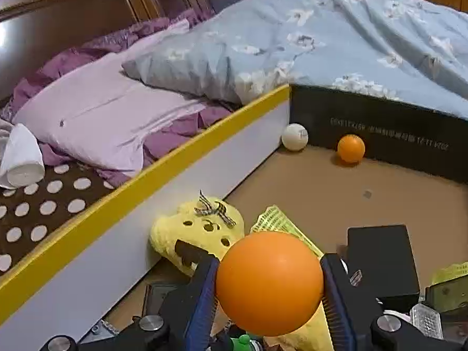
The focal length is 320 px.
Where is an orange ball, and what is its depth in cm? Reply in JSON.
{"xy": [268, 279], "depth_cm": 9.7}
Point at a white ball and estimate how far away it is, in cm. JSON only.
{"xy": [294, 136], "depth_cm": 46.3}
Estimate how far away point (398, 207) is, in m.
0.361
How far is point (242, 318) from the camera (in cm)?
9.8
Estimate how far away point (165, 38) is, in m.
0.739
